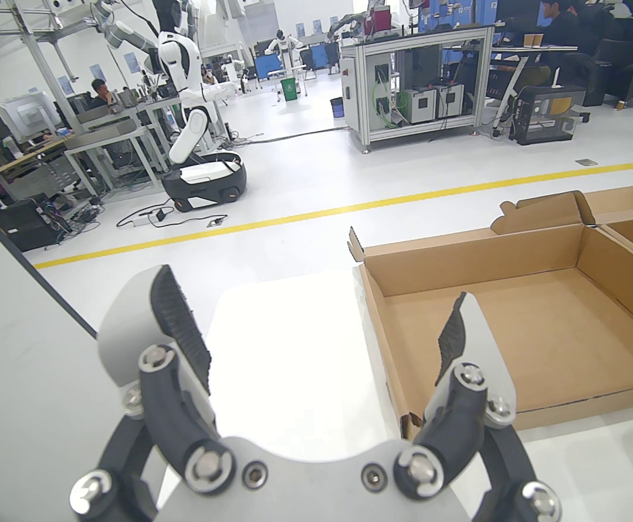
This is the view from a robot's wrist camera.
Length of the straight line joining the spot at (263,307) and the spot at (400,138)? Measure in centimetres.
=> Approximately 313.7 centimetres.
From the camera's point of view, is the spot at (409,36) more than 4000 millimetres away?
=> No.
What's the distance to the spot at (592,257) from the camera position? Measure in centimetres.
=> Approximately 36.2 centimetres.
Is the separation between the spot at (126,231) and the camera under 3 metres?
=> Yes.
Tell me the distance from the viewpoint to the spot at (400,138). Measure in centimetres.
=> Approximately 307.6 centimetres.
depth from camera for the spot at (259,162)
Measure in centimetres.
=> Approximately 320.0 centimetres.
